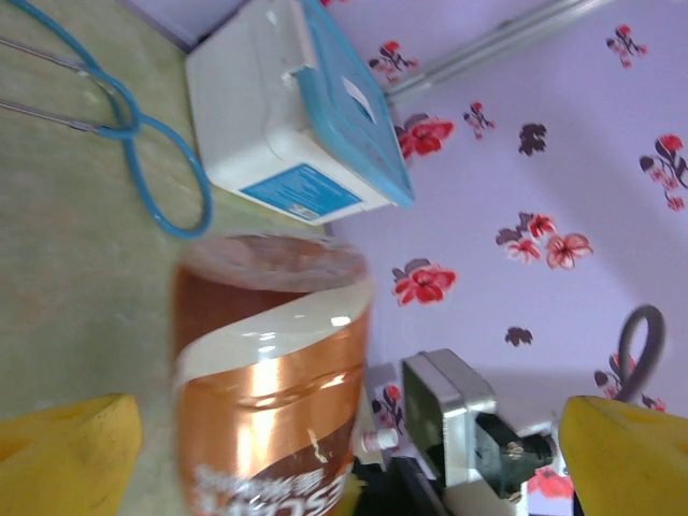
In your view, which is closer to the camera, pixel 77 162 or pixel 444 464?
pixel 444 464

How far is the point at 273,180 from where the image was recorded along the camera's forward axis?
52.3 cm

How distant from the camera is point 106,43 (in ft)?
1.43

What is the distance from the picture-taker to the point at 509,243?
716mm

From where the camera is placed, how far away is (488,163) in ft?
2.44

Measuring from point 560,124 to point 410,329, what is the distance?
1.423 ft

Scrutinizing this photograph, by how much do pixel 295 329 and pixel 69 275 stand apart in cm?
29.2

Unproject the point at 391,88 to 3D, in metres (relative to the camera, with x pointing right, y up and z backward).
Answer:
(0.091, 0.323, -0.806)

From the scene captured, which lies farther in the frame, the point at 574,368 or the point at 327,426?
the point at 574,368

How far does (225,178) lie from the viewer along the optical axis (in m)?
0.51

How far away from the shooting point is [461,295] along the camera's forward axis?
740mm

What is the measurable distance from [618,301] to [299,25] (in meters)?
0.59

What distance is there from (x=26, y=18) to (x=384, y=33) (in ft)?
1.58

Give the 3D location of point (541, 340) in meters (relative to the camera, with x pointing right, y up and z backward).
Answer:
(0.319, -0.134, -0.680)

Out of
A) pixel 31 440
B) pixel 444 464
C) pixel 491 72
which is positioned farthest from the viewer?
pixel 491 72

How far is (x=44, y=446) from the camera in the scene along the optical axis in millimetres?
65

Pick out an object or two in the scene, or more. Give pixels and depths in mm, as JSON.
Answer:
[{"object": "white box", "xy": [274, 118], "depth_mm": 447}]

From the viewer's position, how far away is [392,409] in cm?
76.8
